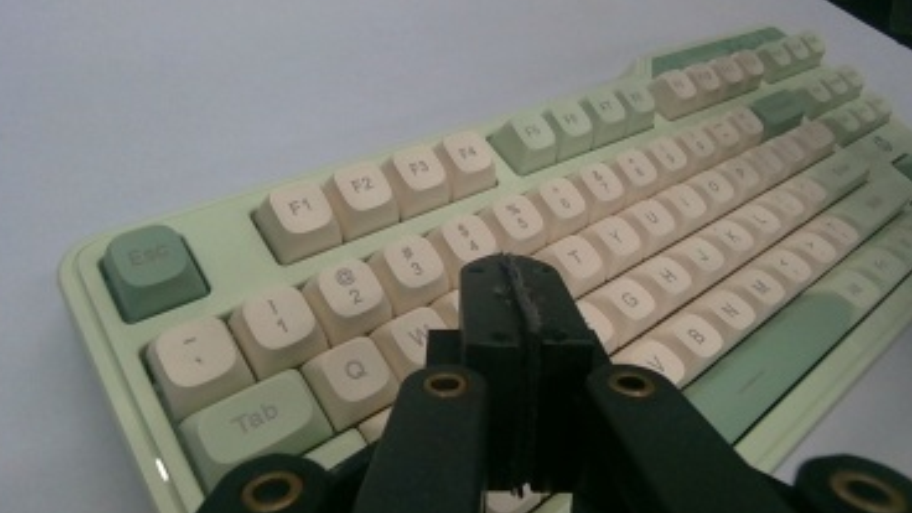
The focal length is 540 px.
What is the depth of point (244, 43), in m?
0.241
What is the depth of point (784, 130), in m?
0.237
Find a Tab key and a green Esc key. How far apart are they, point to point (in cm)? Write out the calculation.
Tab key: pixel (254, 417), depth ≈ 11.1 cm
Green Esc key: pixel (154, 266), depth ≈ 12.1 cm
Difference across the image ≈ 4.1 cm
Depth difference = 12.1 - 11.1 = 1.0 cm
Distance = sqrt(difference across the image^2 + depth difference^2) = sqrt(4.1^2 + 1.0^2) = 4.2 cm
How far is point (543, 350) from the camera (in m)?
0.077
